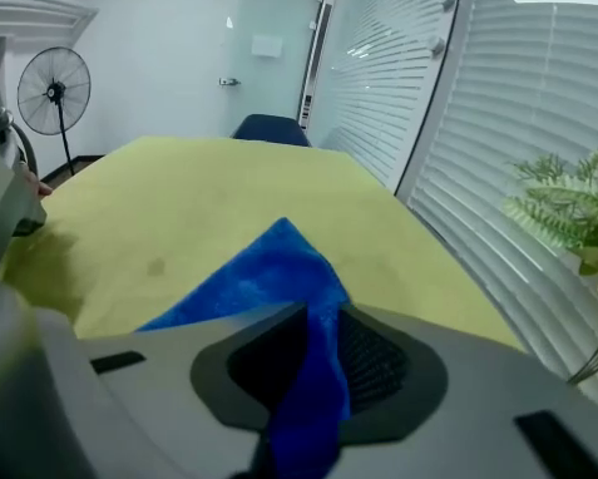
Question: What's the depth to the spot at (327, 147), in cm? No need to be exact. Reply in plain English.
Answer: The spot at (327, 147) sits about 77 cm away.

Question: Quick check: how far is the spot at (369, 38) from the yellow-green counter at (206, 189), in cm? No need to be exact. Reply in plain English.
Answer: Roughly 66 cm.

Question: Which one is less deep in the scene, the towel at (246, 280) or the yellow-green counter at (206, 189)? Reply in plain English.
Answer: The towel, by the look of it.

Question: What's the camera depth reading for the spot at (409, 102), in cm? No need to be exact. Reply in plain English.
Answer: The depth is 26 cm.

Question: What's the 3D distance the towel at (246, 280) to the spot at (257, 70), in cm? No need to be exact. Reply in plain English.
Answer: They're about 225 cm apart.

